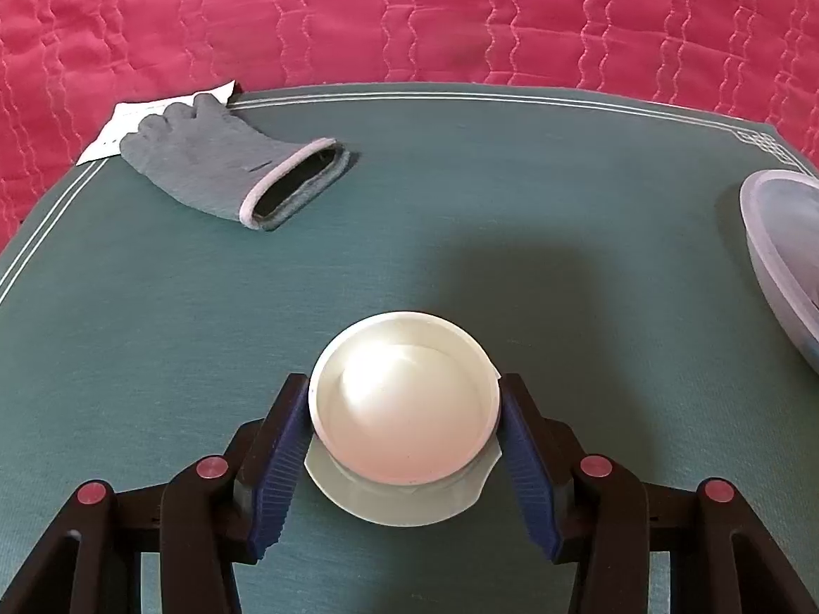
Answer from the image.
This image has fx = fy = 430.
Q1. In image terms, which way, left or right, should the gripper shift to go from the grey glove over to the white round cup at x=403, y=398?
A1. right

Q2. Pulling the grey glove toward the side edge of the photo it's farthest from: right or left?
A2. right

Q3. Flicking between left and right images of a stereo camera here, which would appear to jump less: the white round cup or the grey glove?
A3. the grey glove

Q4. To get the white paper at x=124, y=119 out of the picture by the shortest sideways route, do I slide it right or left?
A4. left

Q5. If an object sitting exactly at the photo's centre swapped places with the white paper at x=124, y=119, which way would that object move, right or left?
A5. left

